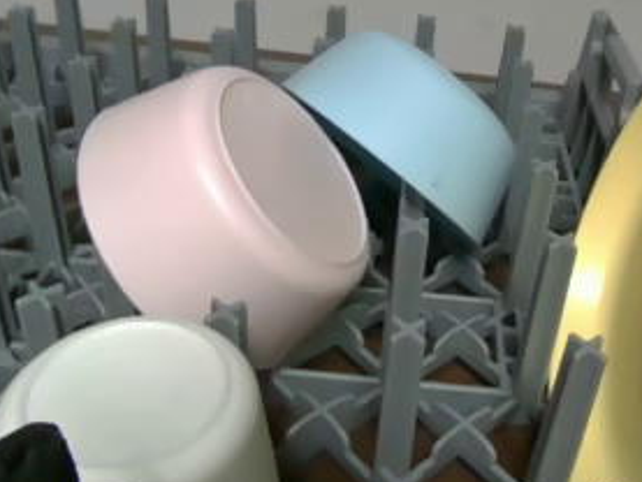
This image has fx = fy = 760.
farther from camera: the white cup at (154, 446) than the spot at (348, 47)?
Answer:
No.
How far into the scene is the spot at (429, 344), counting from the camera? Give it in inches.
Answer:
~13.0 in.
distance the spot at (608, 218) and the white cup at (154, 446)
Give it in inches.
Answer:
~8.3 in.
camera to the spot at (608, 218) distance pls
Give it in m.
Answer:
~0.301 m.
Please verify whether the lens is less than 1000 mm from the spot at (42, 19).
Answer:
Yes.
